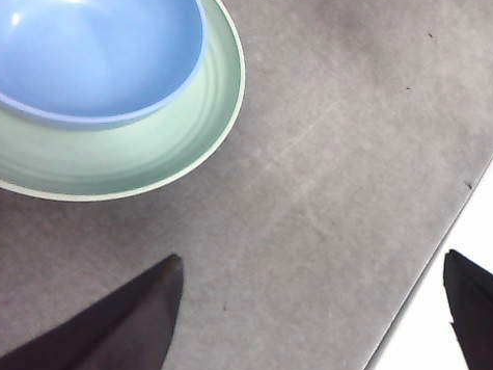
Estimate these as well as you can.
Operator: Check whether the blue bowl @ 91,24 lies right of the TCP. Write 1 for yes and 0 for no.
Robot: 0
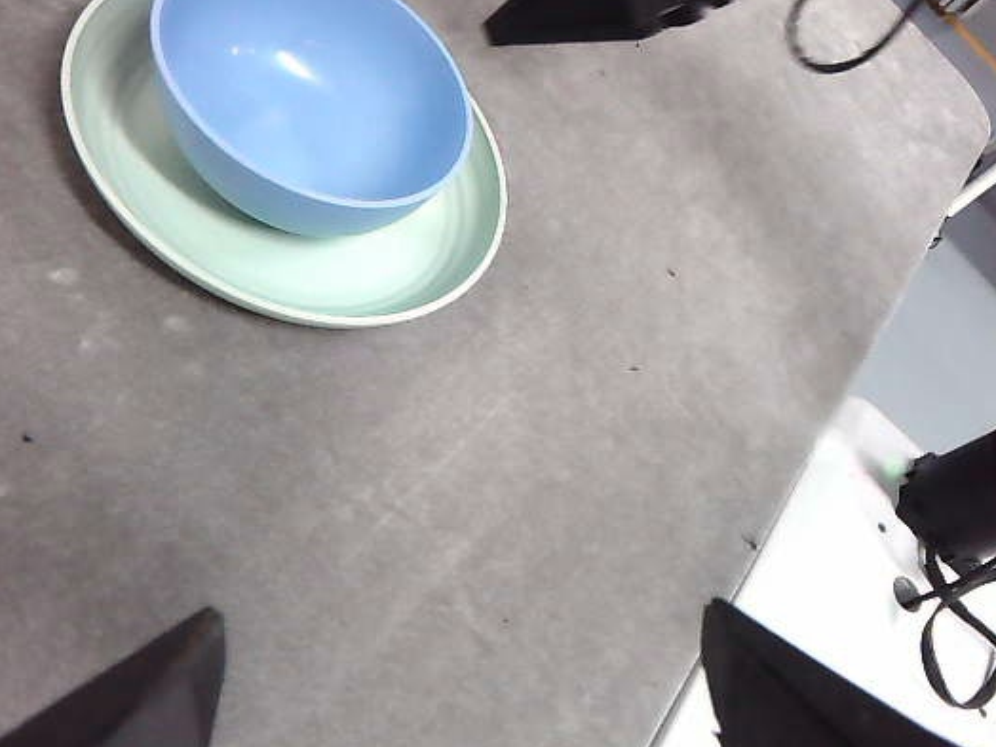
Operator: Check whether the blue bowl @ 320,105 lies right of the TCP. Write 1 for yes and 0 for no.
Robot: 0
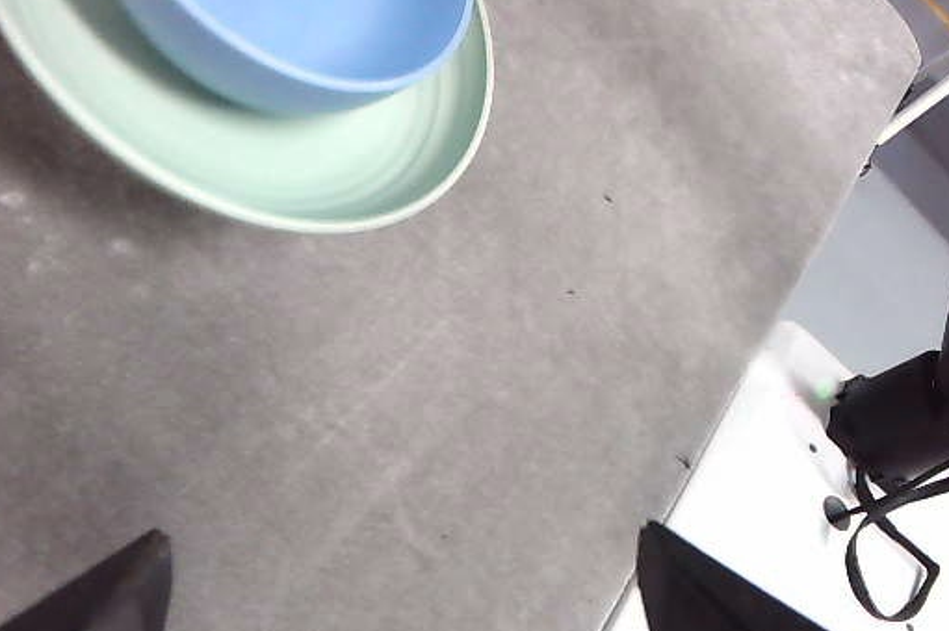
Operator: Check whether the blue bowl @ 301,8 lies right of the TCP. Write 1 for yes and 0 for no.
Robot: 0
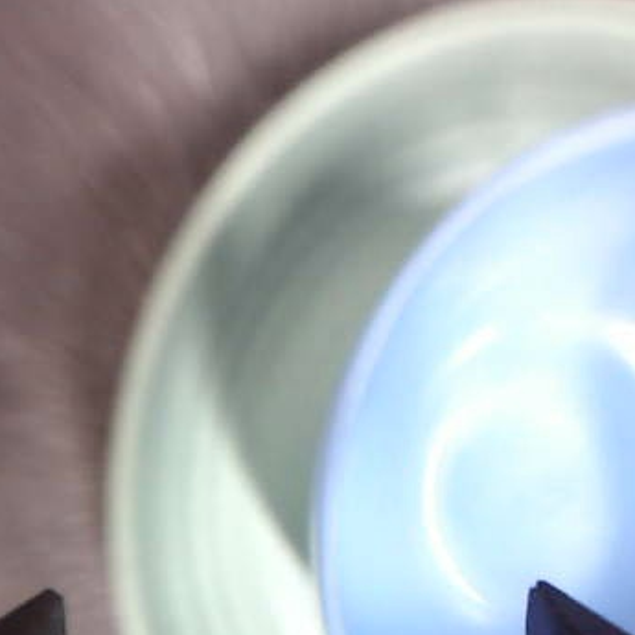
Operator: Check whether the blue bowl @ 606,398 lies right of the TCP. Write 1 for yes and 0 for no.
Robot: 1
